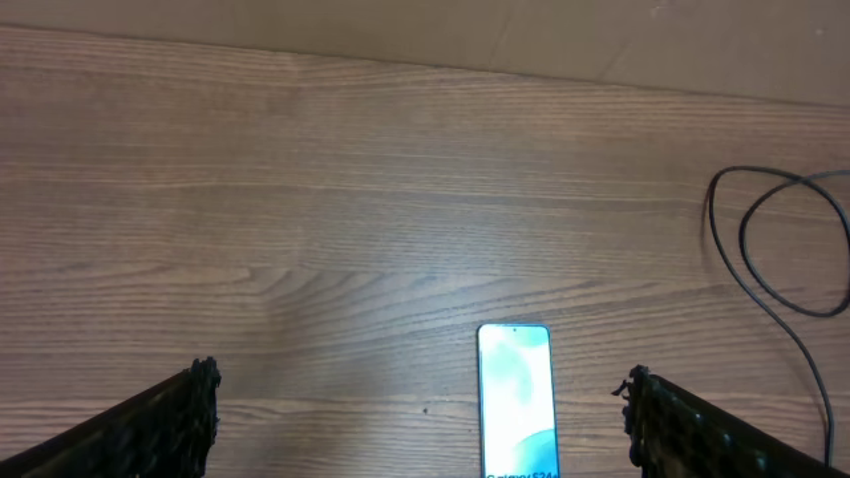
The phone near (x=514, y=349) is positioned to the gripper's right.
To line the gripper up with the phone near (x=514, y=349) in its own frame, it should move 8.9 cm to the right and 22.0 cm down.
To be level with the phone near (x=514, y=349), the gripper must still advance 27.3 cm.
